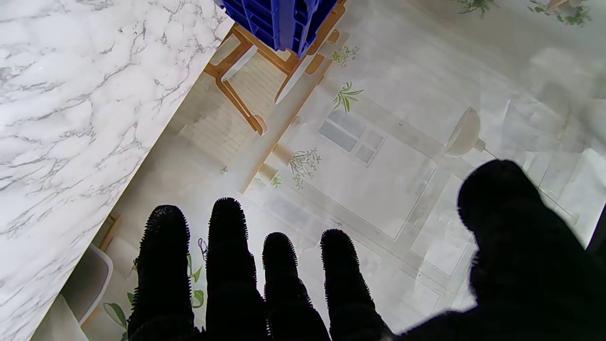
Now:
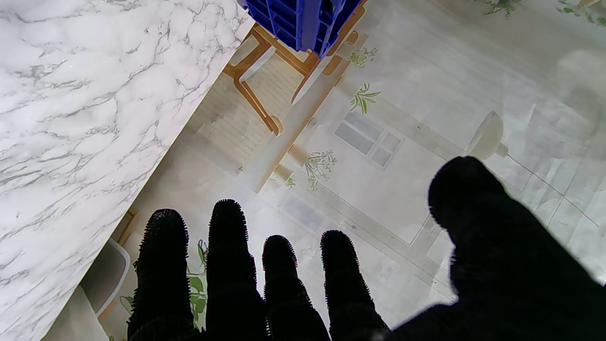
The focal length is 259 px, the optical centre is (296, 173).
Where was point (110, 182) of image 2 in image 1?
[88, 186]
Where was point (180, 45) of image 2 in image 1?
[157, 45]
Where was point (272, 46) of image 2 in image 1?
[254, 45]
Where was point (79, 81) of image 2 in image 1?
[50, 83]
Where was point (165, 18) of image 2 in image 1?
[140, 18]
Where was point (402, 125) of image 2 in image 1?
[384, 123]
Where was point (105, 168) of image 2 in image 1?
[82, 172]
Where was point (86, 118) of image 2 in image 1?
[59, 121]
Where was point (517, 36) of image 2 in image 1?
[491, 35]
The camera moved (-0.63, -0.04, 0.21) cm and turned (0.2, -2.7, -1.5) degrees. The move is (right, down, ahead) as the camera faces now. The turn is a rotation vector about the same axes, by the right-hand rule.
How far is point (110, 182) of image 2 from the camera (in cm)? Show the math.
Match in image 1: (88, 186)
Lens distortion: small
Corrected for the turn = (88, 186) rotated by (-0.2, 2.7, 1.5) degrees = (107, 181)
Parallax in x = 107 - 110 = -3 px, too small to triangulate
Depth by eye ≈ 37.1 cm
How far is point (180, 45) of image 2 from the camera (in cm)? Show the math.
Match in image 1: (157, 45)
Lens distortion: small
Corrected for the turn = (157, 45) rotated by (-0.2, 2.7, 1.5) degrees = (176, 46)
Parallax in x = 176 - 180 = -4 px, too small to triangulate
Depth by eye ≈ 31.1 cm
